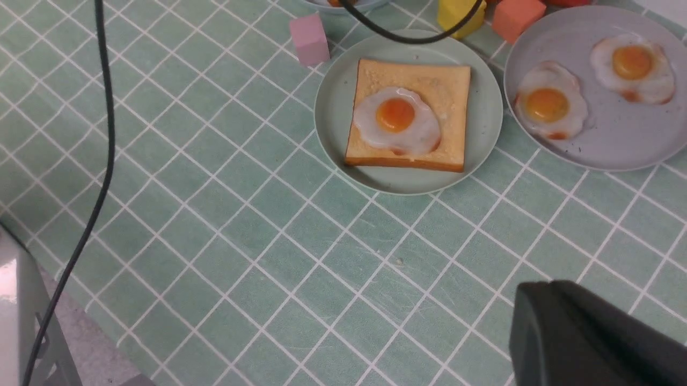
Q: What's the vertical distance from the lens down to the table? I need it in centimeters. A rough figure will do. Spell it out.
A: Forty-five centimetres.
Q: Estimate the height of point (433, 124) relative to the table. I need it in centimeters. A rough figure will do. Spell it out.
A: Two centimetres.
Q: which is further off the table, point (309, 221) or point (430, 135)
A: Point (430, 135).
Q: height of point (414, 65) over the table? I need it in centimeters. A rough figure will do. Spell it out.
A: Two centimetres.
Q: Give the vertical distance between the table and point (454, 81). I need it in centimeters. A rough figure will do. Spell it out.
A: Two centimetres.
